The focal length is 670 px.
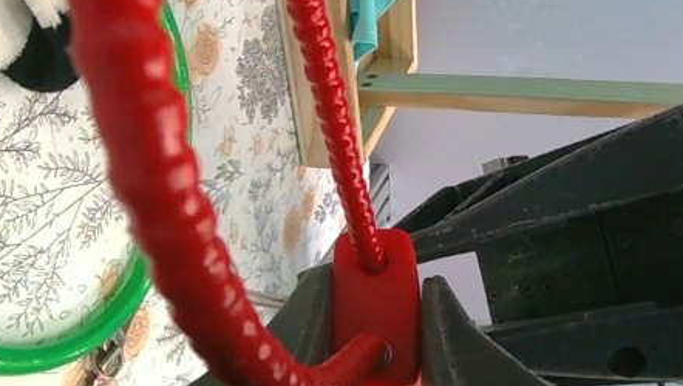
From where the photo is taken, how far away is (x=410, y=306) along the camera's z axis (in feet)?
0.424

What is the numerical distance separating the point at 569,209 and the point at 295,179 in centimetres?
41.3

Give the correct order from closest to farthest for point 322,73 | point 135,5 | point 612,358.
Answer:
point 135,5, point 322,73, point 612,358

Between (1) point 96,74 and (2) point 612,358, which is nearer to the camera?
(1) point 96,74

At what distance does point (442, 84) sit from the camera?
2.042ft

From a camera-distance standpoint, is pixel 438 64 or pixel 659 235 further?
pixel 438 64

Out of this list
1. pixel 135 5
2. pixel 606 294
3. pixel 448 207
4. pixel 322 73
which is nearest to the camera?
pixel 135 5

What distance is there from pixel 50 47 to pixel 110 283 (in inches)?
5.20

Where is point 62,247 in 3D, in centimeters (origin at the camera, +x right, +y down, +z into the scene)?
(-12.7, 2.5, 31.2)

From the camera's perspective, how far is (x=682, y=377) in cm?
16.3

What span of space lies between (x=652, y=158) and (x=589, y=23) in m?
0.610

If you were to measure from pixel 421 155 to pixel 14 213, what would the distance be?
2.065 ft

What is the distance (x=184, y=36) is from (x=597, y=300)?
28.7cm

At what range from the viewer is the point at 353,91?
20.92 inches

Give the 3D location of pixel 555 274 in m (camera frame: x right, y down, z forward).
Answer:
(0.067, 0.025, 0.203)

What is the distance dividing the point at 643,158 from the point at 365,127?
43.9cm

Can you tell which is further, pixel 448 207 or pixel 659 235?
pixel 448 207

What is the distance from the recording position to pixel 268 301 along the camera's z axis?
1.740 ft

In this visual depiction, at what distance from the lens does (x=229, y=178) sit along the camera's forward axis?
461mm

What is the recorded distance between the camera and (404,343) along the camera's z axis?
127mm

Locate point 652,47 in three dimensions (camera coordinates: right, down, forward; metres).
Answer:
(0.345, -0.162, 0.711)

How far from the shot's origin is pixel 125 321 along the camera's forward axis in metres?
0.346

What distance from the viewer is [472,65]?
78.0cm
